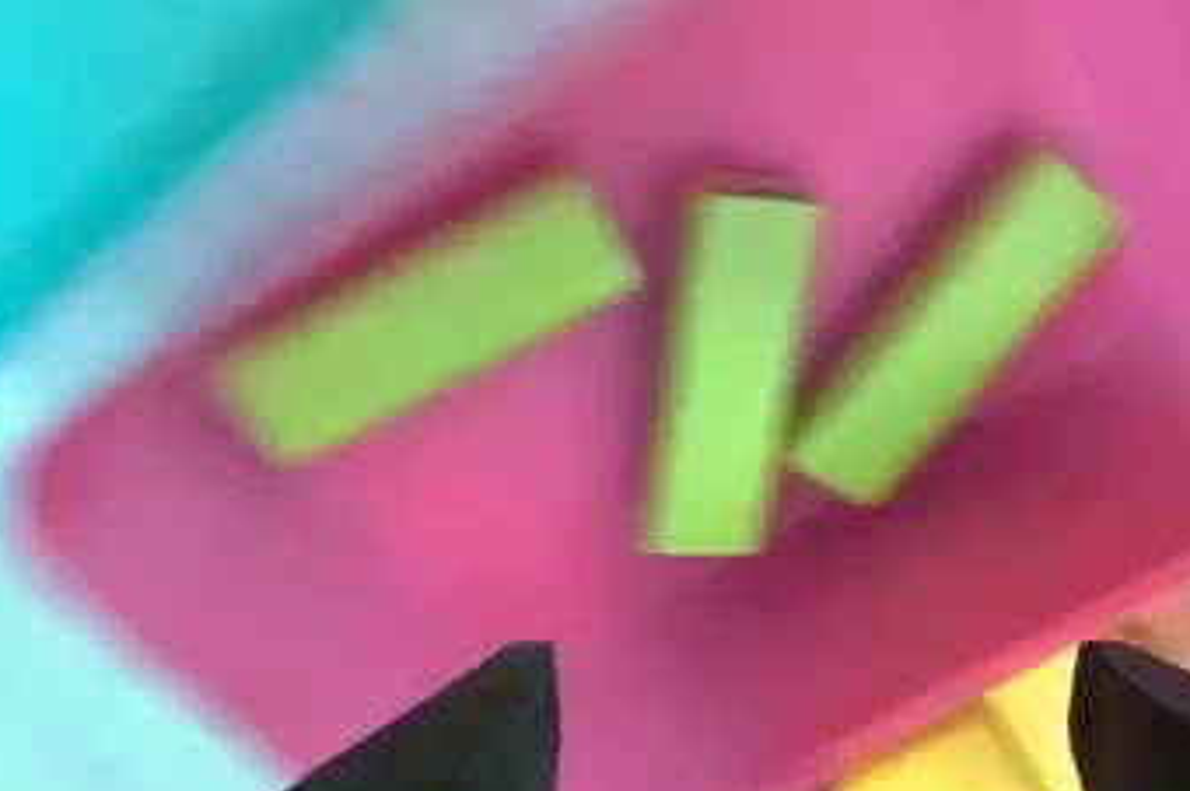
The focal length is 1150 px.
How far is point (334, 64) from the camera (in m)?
0.196
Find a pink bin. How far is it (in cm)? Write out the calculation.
Location: (1163, 201)
Endpoints: (539, 54), (914, 730)
Size in the image = sqrt((914 - 539)**2 + (730 - 54)**2) = 773 px
Physical size ~ 13.7 cm
Depth = focal length * physical size / size in the image = 1150 * 13.7 / 773 = 20.4 cm
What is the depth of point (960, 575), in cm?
22.0
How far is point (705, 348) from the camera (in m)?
0.213
